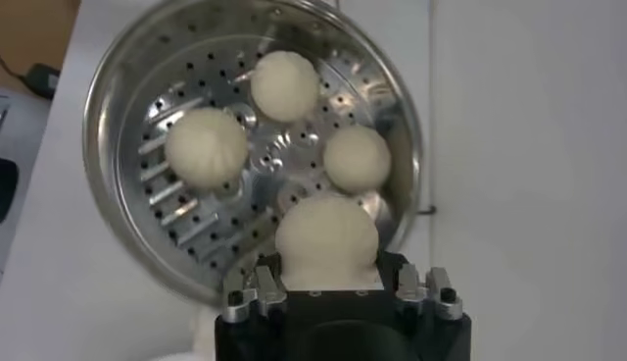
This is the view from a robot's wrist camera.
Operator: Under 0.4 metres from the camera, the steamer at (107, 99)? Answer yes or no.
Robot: yes
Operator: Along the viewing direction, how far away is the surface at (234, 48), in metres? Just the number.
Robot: 0.358
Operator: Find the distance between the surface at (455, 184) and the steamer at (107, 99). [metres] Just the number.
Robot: 0.499
